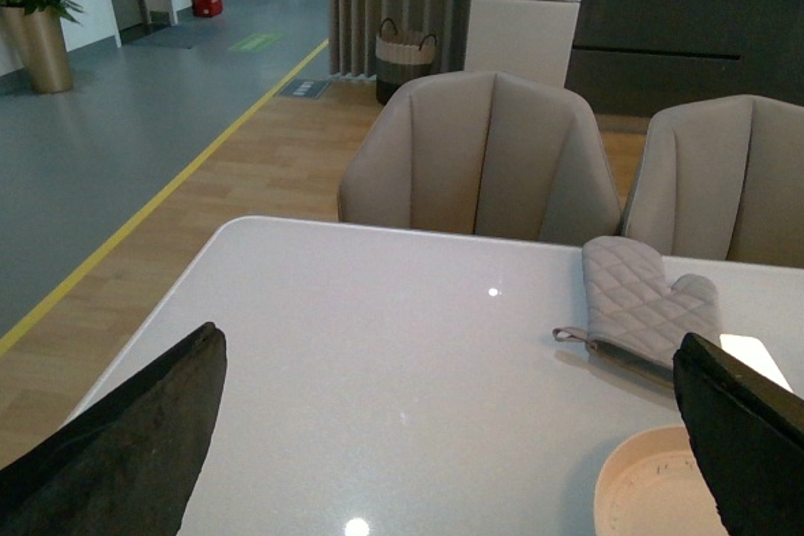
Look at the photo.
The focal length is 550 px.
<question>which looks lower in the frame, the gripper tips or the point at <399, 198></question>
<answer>the gripper tips</answer>
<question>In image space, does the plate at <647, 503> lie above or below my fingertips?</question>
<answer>below</answer>
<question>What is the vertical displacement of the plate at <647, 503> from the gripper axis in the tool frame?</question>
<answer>down: 34.3 cm</answer>
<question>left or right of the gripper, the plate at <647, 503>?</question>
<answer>right</answer>
